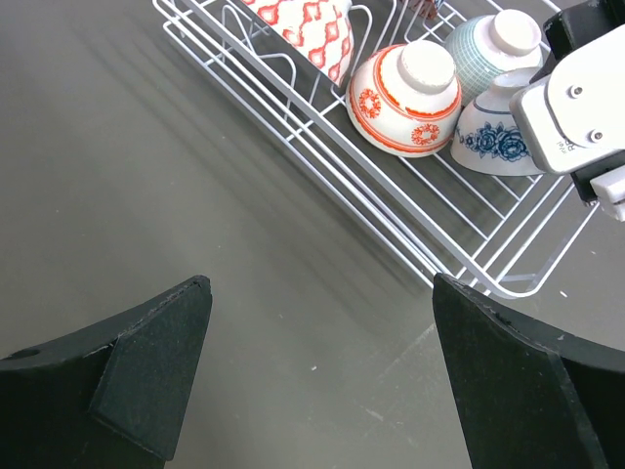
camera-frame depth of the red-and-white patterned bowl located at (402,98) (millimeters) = 319
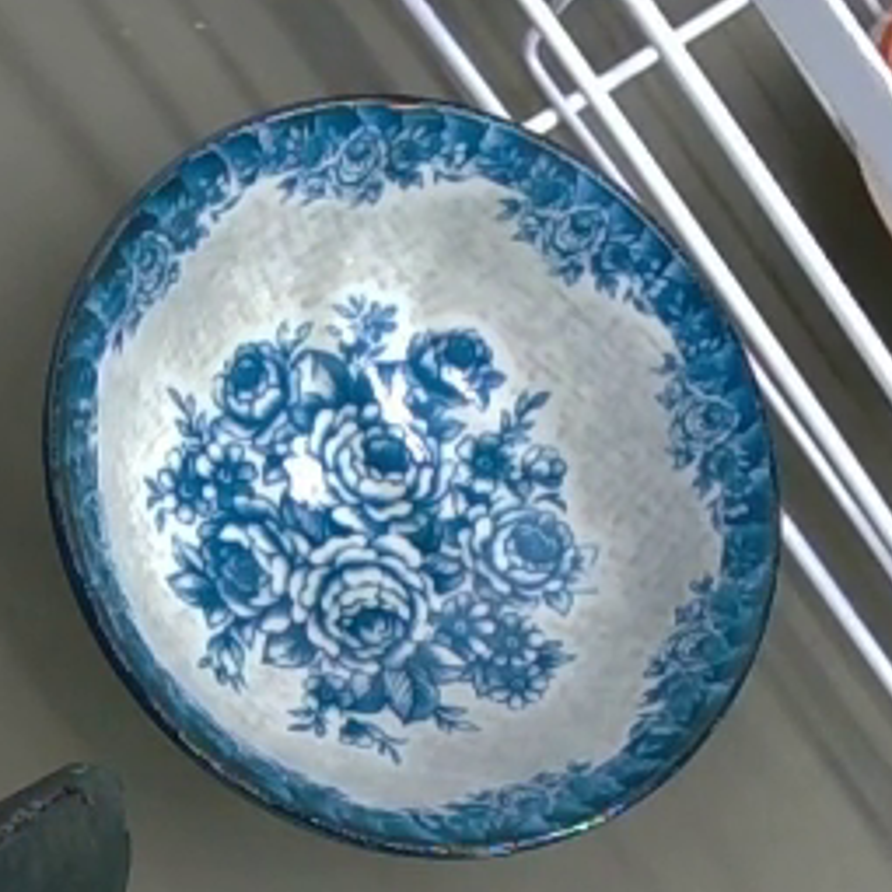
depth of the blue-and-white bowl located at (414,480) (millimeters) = 255
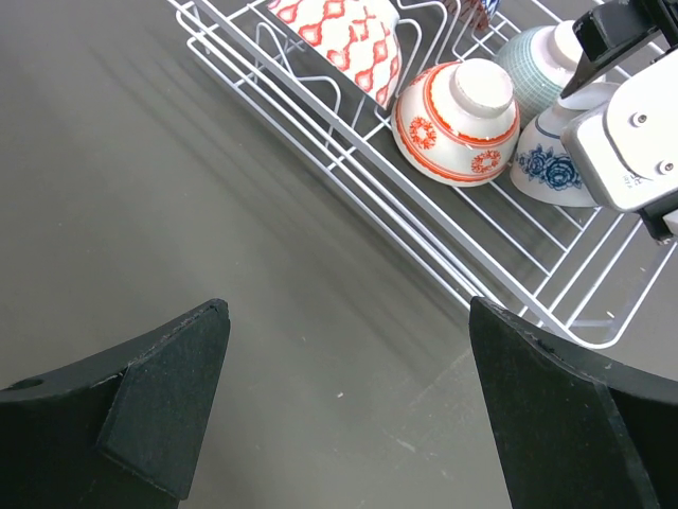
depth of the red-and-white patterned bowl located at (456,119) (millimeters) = 319
